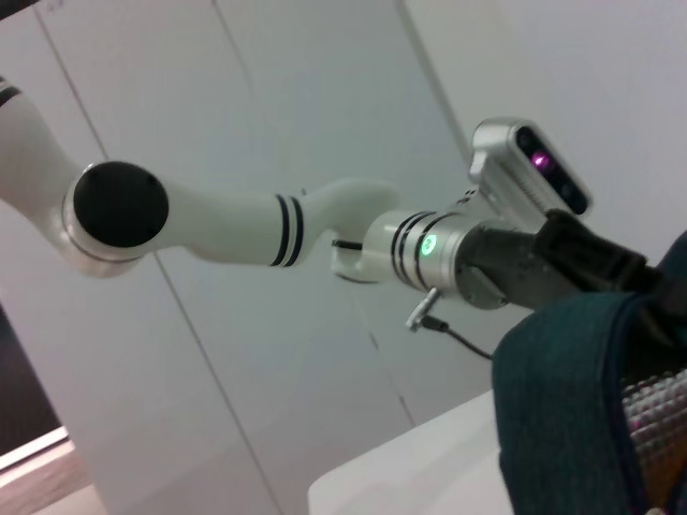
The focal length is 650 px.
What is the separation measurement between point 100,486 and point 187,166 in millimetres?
797

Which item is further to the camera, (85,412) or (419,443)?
(85,412)

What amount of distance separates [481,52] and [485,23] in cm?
7.8

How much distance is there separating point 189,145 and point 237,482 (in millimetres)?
815

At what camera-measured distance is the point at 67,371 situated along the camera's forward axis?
5.133 ft

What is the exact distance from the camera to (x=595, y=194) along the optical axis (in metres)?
1.014

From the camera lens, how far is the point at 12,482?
2610 mm

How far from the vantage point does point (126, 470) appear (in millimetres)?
1571

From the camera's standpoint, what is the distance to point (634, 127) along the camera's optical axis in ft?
2.797

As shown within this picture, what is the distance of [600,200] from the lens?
39.63 inches

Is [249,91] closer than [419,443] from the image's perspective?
No

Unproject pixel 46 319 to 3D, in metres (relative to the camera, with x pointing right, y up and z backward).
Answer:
(-0.723, -0.141, -1.560)

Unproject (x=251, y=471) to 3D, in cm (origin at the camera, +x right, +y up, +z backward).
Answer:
(-23.8, -50.9, -157.3)

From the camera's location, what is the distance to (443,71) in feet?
4.692

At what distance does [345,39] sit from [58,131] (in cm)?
70.7

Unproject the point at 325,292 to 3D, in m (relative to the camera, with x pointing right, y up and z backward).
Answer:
(-0.060, -0.077, -1.556)

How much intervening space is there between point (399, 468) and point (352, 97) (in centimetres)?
104.9

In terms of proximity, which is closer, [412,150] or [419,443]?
[419,443]

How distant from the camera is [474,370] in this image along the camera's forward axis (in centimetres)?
154.6

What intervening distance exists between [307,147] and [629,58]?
858mm

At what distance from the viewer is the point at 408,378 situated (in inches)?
61.20
